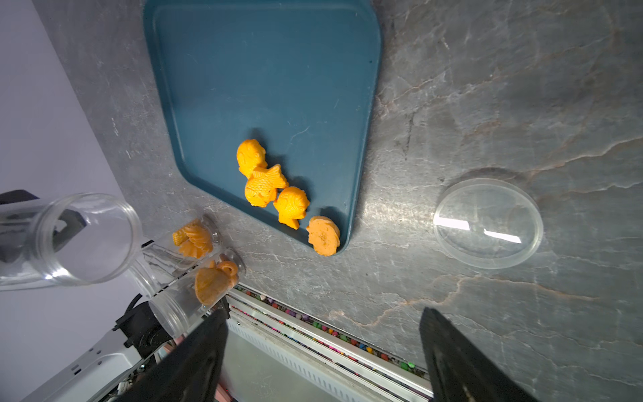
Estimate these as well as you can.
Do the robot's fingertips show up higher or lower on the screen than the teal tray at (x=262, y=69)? lower
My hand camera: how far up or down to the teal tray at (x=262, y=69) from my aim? 0.092 m up
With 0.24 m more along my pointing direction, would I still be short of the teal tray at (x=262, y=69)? nope
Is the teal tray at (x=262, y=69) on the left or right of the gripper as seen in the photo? left
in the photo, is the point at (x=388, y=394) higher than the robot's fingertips nope
